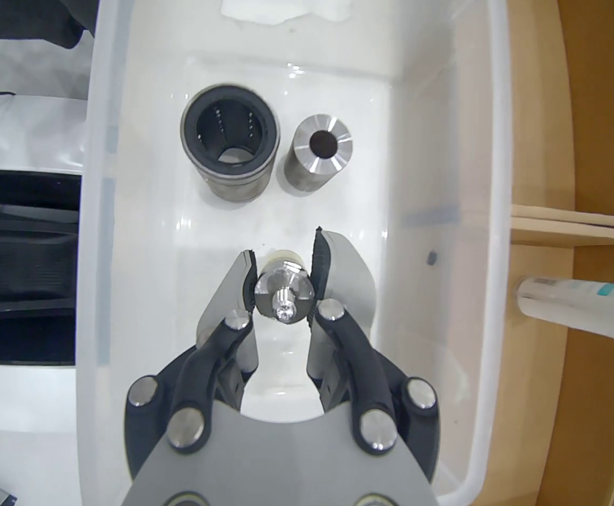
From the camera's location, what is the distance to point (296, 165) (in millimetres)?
166

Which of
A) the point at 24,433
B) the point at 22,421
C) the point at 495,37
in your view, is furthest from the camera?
the point at 24,433

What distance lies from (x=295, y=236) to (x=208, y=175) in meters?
0.093

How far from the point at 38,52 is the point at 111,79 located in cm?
98.3

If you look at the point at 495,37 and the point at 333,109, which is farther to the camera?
the point at 333,109

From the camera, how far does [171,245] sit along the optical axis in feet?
0.624

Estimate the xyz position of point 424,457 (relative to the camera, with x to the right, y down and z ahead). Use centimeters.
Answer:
(2.8, 4.8, 5.9)

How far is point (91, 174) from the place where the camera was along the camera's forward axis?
0.094 meters

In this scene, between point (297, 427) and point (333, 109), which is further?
point (333, 109)

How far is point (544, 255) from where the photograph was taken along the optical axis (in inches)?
9.94

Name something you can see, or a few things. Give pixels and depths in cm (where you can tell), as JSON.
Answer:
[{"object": "bottle", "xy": [576, 300]}, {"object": "cardboard box", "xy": [598, 113]}, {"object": "clear bin", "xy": [490, 139]}, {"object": "bearing", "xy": [230, 144], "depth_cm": 18.9}]

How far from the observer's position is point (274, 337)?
0.210m

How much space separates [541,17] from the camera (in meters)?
0.248

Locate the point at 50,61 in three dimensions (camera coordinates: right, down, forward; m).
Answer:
(-0.723, -0.542, 0.614)

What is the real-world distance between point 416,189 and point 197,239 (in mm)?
172

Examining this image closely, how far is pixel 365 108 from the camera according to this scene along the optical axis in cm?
21.7

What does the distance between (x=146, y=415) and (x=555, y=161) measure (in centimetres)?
37.7

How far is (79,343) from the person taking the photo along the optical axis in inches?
3.66
